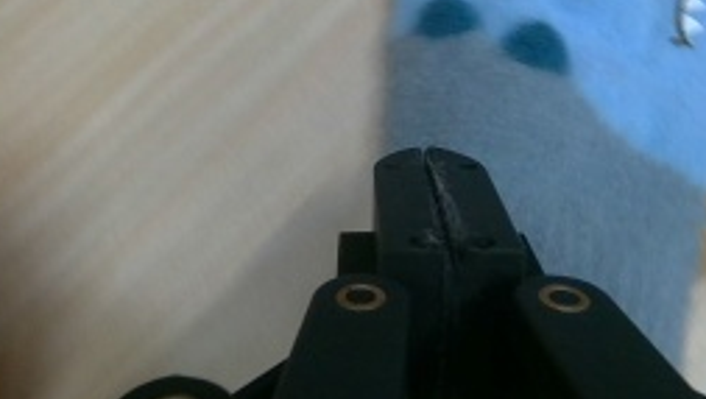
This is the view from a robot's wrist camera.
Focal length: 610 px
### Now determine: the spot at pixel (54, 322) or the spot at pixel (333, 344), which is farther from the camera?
The spot at pixel (54, 322)

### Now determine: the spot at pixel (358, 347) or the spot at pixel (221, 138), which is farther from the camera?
The spot at pixel (221, 138)

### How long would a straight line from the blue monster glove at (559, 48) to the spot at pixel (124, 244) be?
94 mm

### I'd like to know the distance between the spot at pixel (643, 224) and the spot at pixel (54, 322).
118 mm

